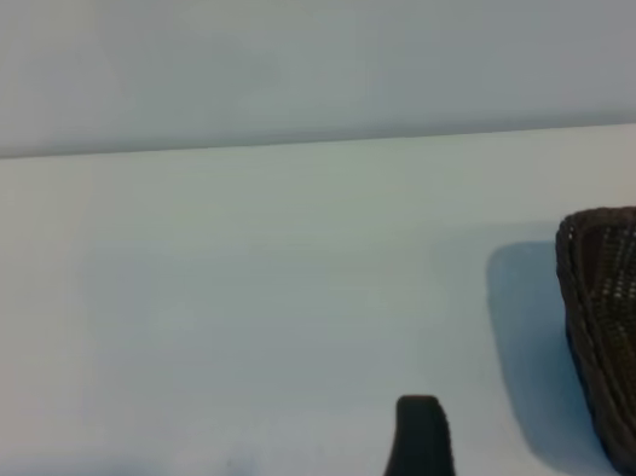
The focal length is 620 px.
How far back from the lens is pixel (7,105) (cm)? Around 54.5 centimeters.
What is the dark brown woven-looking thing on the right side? A basket, partly in view.
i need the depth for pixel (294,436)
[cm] Around 38.6 centimeters.
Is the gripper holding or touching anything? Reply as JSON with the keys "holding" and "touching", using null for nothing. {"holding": null, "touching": null}
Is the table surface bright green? No, it's white or pale grey.
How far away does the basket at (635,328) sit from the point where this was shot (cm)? Around 42.4 centimeters.
